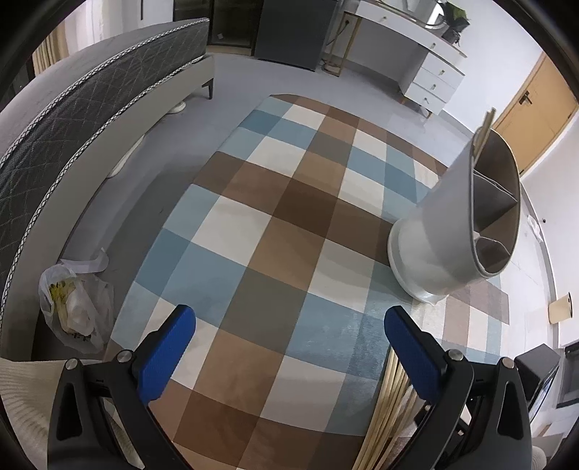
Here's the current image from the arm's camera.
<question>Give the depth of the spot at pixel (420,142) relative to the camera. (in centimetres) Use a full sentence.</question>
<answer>Measured from the camera, the spot at pixel (420,142) is 112.3 cm away.</answer>
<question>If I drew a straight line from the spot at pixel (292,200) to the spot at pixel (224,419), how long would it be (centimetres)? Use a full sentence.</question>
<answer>A straight line from the spot at pixel (292,200) to the spot at pixel (224,419) would be 24.1 cm long.</answer>
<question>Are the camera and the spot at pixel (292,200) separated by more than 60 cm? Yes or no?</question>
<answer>no</answer>
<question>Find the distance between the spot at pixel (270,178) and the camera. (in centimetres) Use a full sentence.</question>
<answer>The camera sees the spot at pixel (270,178) at a depth of 26.5 cm.</answer>
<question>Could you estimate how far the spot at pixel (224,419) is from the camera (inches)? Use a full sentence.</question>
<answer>The camera sees the spot at pixel (224,419) at a depth of 5.7 in.</answer>
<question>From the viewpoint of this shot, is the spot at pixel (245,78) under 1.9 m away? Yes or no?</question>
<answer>yes</answer>
